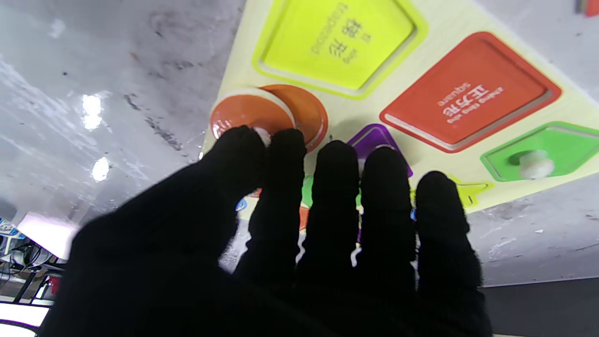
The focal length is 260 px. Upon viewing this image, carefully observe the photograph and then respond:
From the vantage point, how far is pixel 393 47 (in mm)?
85

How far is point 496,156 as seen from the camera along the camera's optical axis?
4.96 inches

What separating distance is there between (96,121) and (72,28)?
0.063 meters

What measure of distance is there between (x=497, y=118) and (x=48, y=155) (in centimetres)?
28.1

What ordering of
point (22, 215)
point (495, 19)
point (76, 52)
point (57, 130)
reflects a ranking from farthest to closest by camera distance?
point (22, 215) > point (57, 130) > point (76, 52) > point (495, 19)

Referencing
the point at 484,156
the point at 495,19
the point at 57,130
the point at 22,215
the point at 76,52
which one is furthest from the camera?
the point at 22,215

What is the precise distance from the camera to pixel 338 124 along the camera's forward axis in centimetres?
11.8

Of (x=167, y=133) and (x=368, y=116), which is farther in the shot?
(x=167, y=133)

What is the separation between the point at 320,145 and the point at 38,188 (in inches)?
11.67

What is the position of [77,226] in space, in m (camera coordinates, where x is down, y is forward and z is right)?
(0.085, 0.348, -0.309)

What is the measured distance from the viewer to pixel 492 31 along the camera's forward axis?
7.8cm

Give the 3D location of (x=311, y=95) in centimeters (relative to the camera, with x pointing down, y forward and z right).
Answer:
(-2.9, 10.5, 0.4)

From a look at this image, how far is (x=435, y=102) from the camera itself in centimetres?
10.3

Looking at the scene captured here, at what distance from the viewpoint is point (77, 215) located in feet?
1.011

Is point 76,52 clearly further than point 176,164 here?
No

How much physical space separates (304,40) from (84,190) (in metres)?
0.261

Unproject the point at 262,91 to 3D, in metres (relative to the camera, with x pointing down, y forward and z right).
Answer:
(-0.030, 0.103, -0.016)

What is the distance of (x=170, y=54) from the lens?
101 millimetres

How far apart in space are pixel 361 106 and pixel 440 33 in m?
0.037

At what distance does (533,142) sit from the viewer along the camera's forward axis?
115 millimetres

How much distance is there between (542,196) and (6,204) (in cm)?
54.3

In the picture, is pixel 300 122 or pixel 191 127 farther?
pixel 191 127

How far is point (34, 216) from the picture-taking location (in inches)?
13.11
